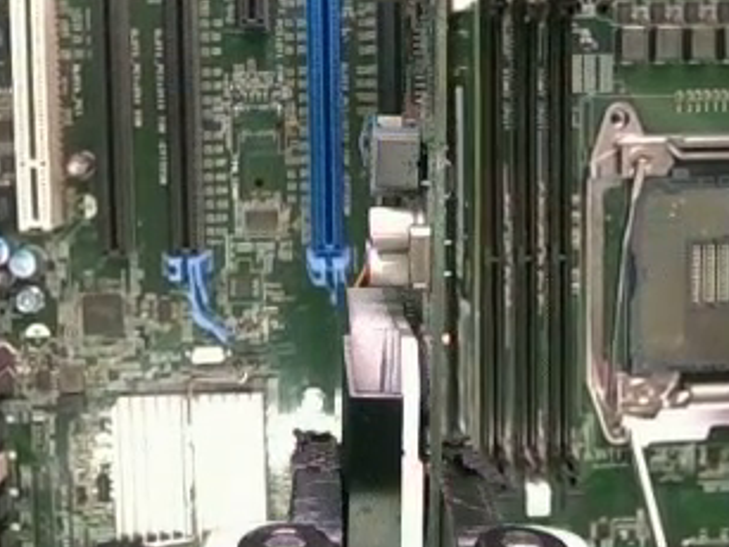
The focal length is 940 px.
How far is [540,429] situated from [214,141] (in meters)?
0.130

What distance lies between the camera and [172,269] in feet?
0.876

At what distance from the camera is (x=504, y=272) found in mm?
281

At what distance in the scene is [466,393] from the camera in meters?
0.286

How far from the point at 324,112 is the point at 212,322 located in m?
0.069

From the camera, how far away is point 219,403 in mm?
280

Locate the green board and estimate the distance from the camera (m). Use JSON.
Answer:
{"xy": [262, 170], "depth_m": 0.273}

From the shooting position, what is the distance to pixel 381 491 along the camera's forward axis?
13.5cm

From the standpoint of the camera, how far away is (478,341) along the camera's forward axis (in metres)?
0.284

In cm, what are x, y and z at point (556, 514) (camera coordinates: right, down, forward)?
(5.8, 7.3, 29.4)

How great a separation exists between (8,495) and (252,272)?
99mm

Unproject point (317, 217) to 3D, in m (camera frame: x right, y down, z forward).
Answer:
(-0.014, -0.016, 0.270)

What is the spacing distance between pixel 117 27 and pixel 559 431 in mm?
177

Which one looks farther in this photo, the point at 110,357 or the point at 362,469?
the point at 110,357

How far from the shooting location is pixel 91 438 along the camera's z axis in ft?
0.927

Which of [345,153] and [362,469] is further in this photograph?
[345,153]

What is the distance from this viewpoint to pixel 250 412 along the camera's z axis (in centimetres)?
28.1
